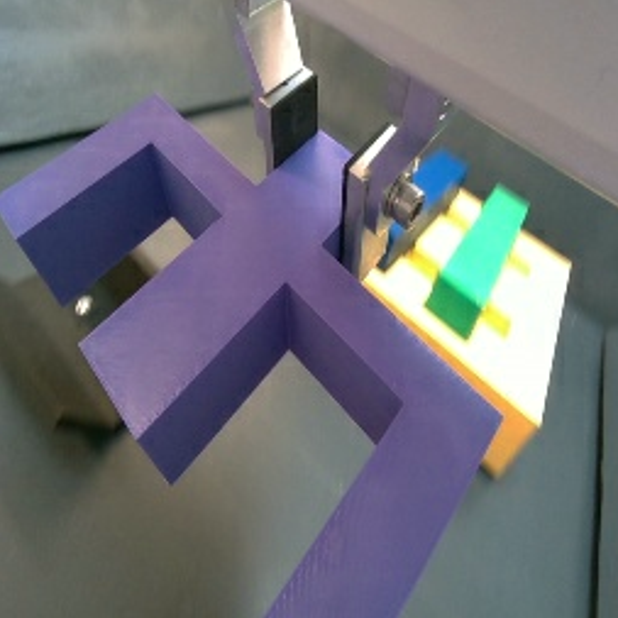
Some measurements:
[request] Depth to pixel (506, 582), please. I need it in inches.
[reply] The camera is separated from pixel (506, 582) by 9.6 in.
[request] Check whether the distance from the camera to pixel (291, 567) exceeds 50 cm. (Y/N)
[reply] N
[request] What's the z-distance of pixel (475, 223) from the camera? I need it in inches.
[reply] Looking through the camera, pixel (475, 223) is about 13.7 in away.
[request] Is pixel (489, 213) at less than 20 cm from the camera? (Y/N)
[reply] N
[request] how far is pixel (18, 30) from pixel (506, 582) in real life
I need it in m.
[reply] The distance of pixel (506, 582) from pixel (18, 30) is about 0.548 m.
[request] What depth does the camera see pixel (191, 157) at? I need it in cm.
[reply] The camera sees pixel (191, 157) at a depth of 13.8 cm.
